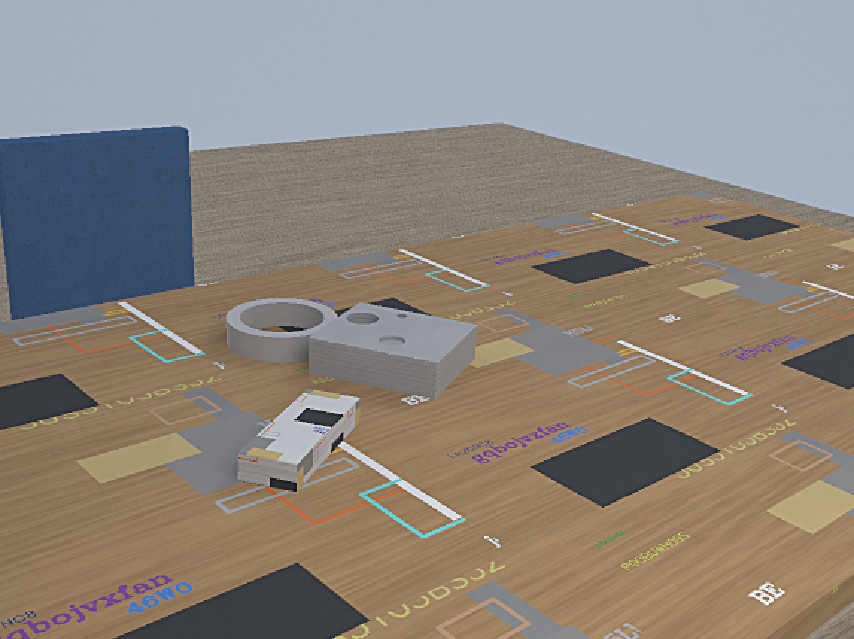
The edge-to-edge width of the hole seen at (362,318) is 0.029 meters.
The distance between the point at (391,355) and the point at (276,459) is 0.184 meters.
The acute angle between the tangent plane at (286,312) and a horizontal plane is 90 degrees.
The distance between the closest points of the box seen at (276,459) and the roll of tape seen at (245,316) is 0.105 meters.
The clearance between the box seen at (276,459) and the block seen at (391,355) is 0.068 meters.
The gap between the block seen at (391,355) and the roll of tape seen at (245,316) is 0.005 meters.
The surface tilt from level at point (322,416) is 0 degrees.
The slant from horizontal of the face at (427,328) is 0 degrees.
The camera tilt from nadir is 69 degrees.
